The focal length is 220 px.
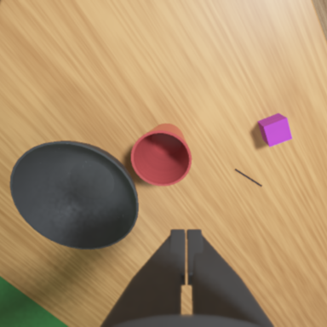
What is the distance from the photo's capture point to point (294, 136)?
12.53 inches

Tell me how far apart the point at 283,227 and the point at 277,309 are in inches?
9.04

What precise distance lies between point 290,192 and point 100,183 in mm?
317

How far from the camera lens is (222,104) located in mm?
311

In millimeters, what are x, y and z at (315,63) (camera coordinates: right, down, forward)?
(197, -130, 277)

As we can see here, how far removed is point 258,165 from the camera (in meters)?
0.343

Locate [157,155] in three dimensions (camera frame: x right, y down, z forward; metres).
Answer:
(-0.009, -0.012, 0.339)

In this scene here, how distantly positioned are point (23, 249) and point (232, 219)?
41.1 cm

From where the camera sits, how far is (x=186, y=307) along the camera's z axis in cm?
50.2

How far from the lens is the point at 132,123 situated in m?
0.337

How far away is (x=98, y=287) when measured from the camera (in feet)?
1.635

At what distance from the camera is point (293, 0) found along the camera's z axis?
253mm

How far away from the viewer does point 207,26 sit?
275 mm

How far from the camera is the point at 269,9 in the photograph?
0.260 meters

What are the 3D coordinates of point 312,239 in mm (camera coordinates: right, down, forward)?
(273, 140, 392)
